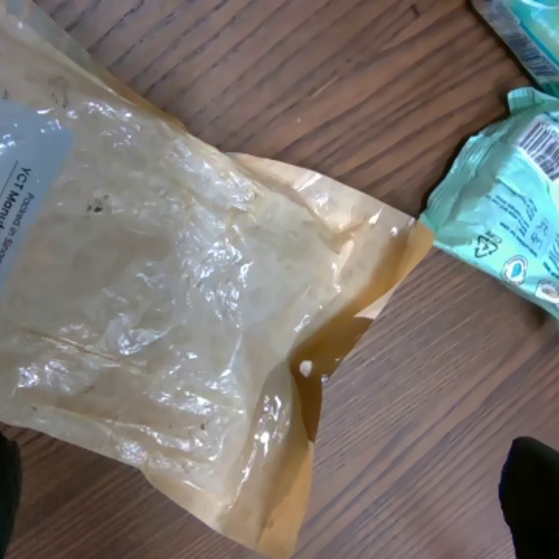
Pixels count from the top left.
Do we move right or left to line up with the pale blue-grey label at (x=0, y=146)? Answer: Left, no doubt.
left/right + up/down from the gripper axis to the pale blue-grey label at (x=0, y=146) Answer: It's 2.8 inches left and 1.7 inches up.
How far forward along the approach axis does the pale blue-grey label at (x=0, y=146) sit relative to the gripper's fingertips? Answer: Roughly 2.9 inches.
